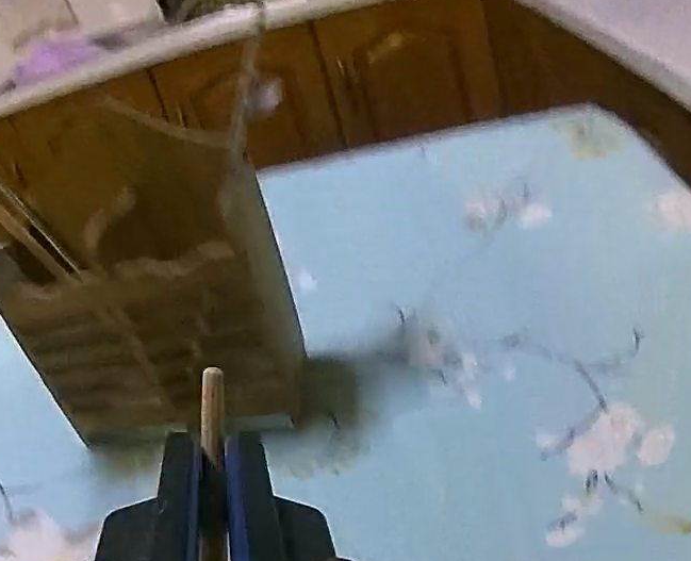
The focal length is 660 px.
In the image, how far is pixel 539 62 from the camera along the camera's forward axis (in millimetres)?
1004

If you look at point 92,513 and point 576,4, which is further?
point 576,4

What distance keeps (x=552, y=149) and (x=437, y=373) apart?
0.287m

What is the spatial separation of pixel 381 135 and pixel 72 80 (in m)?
0.675

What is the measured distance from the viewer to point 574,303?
0.390 metres

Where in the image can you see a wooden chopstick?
[213,414]

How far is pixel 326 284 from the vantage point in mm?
470

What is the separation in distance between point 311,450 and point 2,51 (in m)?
1.905

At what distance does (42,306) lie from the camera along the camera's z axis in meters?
0.318

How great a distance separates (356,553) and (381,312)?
180 millimetres

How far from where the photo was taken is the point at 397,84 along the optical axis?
132.8cm

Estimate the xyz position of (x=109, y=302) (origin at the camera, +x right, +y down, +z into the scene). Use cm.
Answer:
(-11.9, 1.1, 31.7)

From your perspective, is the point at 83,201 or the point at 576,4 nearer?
the point at 83,201

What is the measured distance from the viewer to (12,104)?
1.289 metres

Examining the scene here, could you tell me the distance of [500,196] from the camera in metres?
0.514

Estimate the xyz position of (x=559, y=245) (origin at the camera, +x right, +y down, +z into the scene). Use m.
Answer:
(0.151, -0.024, 0.444)

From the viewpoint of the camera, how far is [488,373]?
360 millimetres

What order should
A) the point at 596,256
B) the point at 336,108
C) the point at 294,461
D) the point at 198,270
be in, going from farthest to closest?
the point at 336,108, the point at 596,256, the point at 294,461, the point at 198,270
